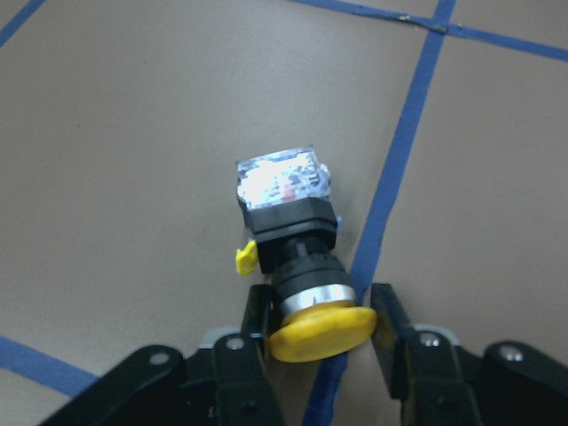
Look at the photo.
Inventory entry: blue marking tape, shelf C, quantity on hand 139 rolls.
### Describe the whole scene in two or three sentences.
A black robotic gripper reaches in from the bottom of the photo, with its fingers on either side of a small device that has a yellow cap, a silver ring and a black body. The device rests on a plain greyish-tan surface marked with lines of blue tape.

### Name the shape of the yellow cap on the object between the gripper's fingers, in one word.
Round

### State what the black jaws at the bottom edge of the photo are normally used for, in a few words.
Gripping and holding objects

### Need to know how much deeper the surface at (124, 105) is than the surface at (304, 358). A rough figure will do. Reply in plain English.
About 0.08 m.

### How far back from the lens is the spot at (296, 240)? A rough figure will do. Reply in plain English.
0.15 m, roughly.

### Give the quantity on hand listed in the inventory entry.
The entry lists 139 rolls on hand.

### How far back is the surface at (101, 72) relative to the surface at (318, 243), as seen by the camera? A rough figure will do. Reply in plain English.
My estimate is 0.08 m.

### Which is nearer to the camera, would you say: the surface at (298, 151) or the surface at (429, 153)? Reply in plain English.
The surface at (298, 151) is closer to the camera.

